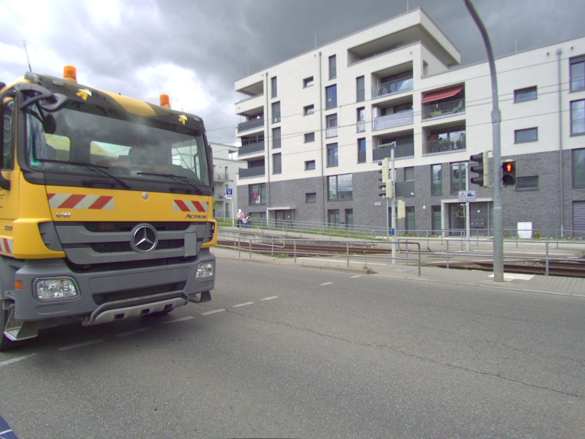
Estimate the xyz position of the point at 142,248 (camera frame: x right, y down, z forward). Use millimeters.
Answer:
(-1827, 347, 4315)

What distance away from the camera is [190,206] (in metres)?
4.98

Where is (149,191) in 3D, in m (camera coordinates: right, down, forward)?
(-1.77, -0.34, 4.38)

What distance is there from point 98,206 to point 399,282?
718cm

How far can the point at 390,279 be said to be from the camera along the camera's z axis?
936 cm

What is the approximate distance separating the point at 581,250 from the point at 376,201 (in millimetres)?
17631

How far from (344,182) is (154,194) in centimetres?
3784

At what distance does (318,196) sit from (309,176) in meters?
2.42

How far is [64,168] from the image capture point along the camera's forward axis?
17.5 ft

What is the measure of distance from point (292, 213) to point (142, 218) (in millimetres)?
36064

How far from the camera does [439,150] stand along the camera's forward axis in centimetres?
3079

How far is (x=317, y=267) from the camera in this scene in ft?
36.7

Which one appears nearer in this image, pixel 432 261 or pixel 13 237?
pixel 13 237

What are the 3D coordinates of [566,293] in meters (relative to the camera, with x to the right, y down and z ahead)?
(5.34, 1.41, 7.60)

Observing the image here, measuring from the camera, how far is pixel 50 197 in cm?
363

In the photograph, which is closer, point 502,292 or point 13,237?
point 13,237

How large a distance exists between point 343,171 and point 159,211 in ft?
108

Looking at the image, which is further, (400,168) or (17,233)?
(400,168)

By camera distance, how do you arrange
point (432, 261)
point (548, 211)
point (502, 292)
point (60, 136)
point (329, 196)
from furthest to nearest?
point (329, 196), point (548, 211), point (432, 261), point (502, 292), point (60, 136)

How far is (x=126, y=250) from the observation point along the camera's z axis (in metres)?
4.16

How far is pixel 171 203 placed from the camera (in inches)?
189

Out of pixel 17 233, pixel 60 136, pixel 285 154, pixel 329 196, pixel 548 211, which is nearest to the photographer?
pixel 17 233

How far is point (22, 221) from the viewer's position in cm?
338
